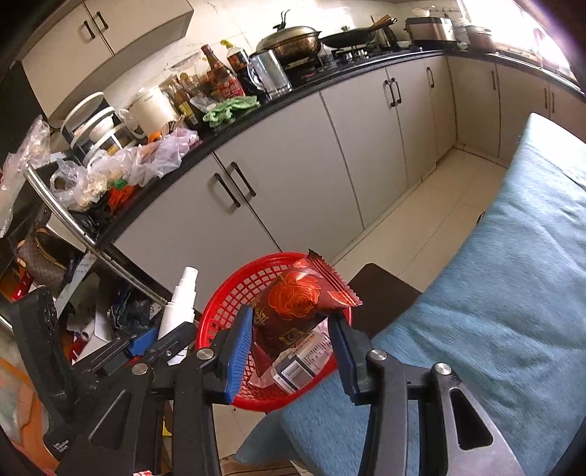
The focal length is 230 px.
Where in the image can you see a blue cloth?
(494,293)

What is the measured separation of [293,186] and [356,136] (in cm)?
32.2

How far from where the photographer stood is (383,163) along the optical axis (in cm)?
87.7

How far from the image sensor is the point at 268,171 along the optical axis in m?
0.646

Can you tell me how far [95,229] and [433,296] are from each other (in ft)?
2.477

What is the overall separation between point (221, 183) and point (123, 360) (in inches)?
20.49

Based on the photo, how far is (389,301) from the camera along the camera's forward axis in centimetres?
37.3

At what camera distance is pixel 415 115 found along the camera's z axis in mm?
825

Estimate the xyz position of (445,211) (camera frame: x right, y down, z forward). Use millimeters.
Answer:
(818, -217, 949)

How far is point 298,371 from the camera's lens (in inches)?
8.56

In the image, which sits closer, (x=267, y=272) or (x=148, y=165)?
(x=267, y=272)

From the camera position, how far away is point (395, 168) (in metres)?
0.937

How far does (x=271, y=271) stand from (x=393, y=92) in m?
0.928

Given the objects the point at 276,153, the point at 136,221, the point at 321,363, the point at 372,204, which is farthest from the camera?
the point at 372,204

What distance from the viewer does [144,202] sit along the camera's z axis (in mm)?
491

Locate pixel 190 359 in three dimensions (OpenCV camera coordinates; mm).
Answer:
(-37, 40, 73)

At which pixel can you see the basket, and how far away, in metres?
(227,304), 0.322 metres

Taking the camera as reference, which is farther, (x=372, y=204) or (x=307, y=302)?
(x=372, y=204)

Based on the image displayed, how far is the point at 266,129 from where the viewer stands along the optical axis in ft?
1.866

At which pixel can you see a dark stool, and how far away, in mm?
(385,289), 389 mm
